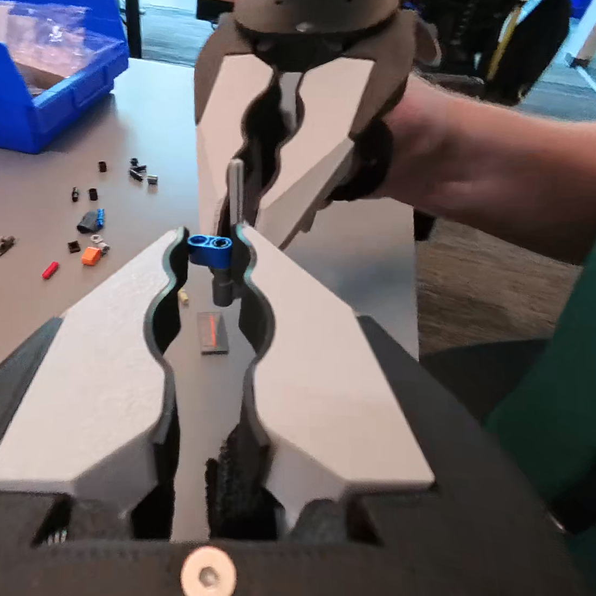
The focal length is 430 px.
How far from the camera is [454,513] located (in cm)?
6.6

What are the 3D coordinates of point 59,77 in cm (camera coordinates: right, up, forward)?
(-26.8, 24.8, 42.7)

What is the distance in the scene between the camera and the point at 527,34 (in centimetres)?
176.8

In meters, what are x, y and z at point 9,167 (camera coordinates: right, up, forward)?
(-0.267, 0.121, 0.348)

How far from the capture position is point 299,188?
15.7cm

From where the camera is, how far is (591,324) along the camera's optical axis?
23.4cm

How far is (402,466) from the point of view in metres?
0.071

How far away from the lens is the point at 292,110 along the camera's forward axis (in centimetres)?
20.7

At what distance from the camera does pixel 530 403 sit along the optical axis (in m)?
0.237

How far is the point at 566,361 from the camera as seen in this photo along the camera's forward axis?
0.767 feet

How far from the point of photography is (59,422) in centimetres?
6.6

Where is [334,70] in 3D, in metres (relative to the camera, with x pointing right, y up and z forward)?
(0.012, 0.093, 0.177)
